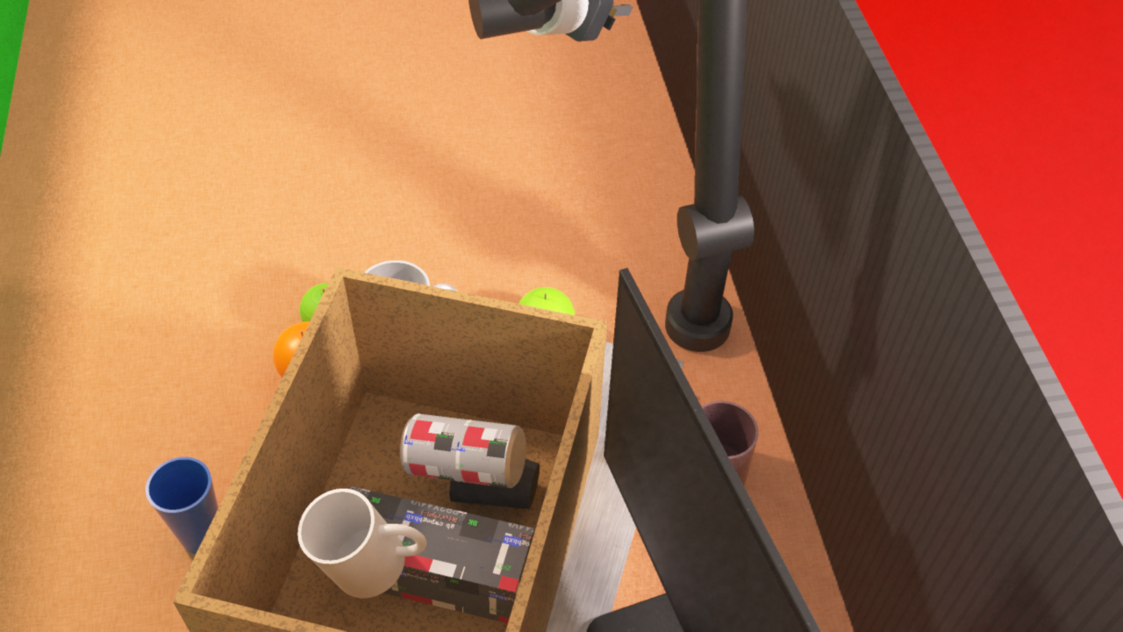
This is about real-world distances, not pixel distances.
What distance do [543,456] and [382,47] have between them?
797mm

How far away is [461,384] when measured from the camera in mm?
1354

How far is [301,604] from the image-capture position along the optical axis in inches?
49.05

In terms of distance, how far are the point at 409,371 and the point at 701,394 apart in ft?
1.18

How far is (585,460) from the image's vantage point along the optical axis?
1.29 metres

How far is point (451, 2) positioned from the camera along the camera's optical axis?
6.274ft

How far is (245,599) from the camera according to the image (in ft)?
3.79

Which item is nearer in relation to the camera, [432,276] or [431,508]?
[431,508]

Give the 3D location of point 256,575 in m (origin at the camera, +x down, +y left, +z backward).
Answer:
(0.261, 0.307, -1.173)

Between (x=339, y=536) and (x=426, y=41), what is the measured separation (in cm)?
93.2

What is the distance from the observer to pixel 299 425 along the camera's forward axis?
1209mm

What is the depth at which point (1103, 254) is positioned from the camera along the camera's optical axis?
2559 millimetres

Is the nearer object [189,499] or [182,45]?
[189,499]

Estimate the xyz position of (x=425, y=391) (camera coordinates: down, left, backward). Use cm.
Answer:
(8.9, 16.1, -138.4)

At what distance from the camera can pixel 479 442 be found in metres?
1.21

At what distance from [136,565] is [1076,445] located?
0.96 meters
